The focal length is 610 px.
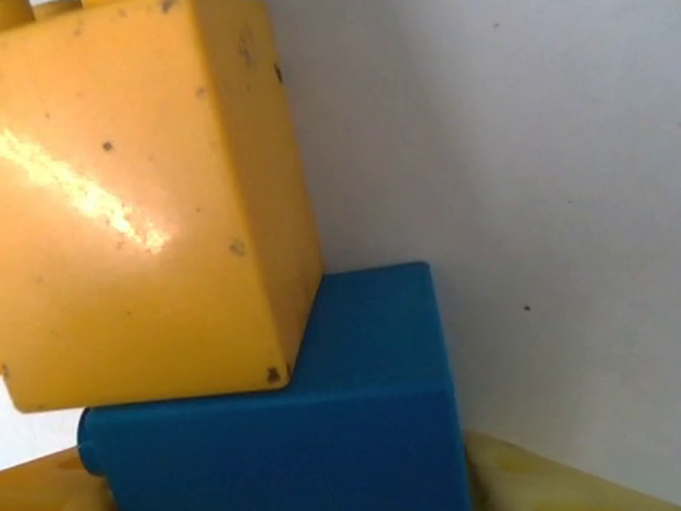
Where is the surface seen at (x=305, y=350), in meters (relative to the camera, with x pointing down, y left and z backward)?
(0.011, 0.004, -0.068)

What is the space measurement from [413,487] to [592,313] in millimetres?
40

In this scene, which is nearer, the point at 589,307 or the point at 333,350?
the point at 333,350

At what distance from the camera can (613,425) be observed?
0.308 feet

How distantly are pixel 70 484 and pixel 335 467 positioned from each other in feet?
0.11

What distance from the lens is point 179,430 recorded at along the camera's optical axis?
62mm

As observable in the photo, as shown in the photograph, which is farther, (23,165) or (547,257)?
(547,257)

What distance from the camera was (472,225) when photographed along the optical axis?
0.279 ft

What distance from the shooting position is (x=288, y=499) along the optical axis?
0.07 meters

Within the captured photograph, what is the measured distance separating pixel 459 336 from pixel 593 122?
0.03m

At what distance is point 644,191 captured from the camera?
0.267 feet

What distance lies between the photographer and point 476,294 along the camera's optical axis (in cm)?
8.9

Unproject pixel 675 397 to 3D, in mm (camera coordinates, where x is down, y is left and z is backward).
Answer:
(21, -48, -91)

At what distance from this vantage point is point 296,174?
0.08 meters

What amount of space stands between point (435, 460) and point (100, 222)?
1.61 inches

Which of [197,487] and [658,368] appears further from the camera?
[658,368]

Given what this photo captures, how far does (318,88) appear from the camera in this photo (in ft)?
0.26
